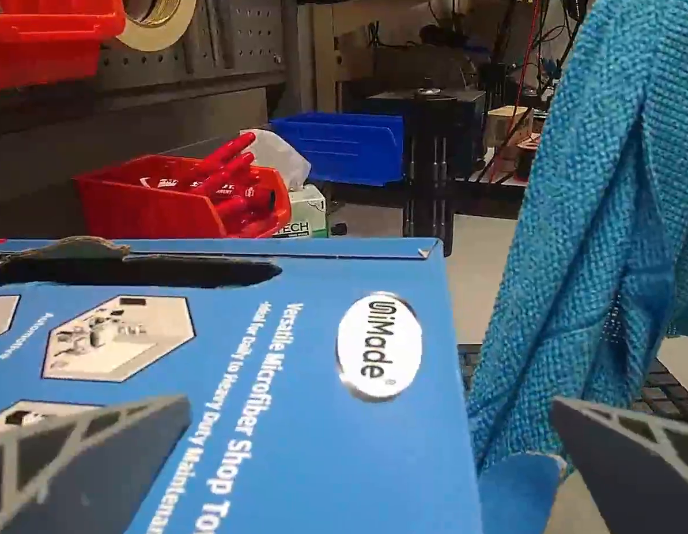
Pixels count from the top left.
<question>Is the red bin at (176, 195) farther from the camera than the surface at (283, 137)? Return JSON.</question>
<answer>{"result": false}</answer>
<question>Is the surface at (236, 292) farther from the camera than the surface at (318, 475)? Return JSON.</question>
<answer>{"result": true}</answer>
<question>Is the surface at (589, 313) farther from the camera than the surface at (11, 131)? Return JSON.</question>
<answer>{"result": false}</answer>
<question>Is the surface at (13, 52) farther from the camera than the surface at (541, 213)? Return JSON.</question>
<answer>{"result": true}</answer>
